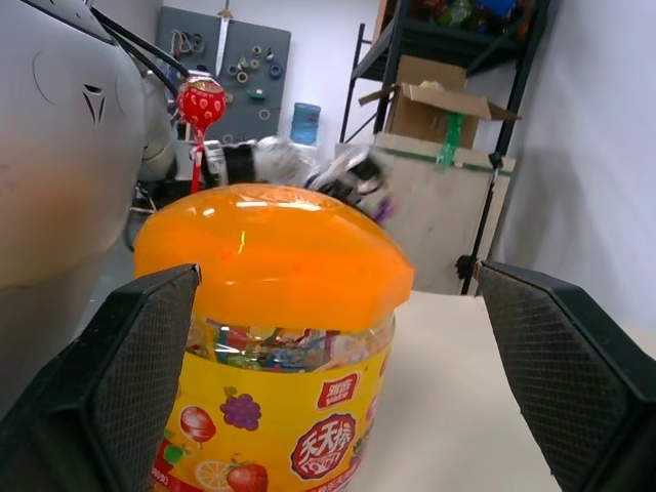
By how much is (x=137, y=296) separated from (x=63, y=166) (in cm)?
17.1

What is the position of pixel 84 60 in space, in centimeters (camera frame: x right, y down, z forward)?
(-12.8, -9.8, 21.6)

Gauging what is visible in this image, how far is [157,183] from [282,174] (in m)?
0.121

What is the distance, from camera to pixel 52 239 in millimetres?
213

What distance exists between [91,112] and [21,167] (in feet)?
0.185

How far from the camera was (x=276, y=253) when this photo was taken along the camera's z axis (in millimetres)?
163

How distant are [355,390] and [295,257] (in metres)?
0.069

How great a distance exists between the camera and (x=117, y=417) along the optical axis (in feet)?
0.196

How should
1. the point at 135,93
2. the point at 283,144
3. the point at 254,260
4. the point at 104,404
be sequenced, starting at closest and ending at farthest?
the point at 104,404
the point at 254,260
the point at 135,93
the point at 283,144

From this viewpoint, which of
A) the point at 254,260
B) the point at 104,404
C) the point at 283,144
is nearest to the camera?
the point at 104,404

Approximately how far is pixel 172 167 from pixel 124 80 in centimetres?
13.5

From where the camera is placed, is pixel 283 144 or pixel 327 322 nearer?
pixel 327 322

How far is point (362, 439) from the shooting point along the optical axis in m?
0.210

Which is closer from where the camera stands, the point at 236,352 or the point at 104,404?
the point at 104,404

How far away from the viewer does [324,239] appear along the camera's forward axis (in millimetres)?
176

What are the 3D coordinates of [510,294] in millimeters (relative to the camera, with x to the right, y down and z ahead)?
(41, 11, 87)

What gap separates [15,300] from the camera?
8.03 inches

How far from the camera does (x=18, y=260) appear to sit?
0.640 feet

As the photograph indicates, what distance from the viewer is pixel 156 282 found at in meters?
0.080

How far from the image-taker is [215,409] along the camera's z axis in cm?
16.7

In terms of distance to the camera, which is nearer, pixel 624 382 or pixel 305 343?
pixel 624 382

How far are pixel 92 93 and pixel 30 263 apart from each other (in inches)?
3.82

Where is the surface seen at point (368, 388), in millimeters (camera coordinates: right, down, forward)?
(22, 70, 193)
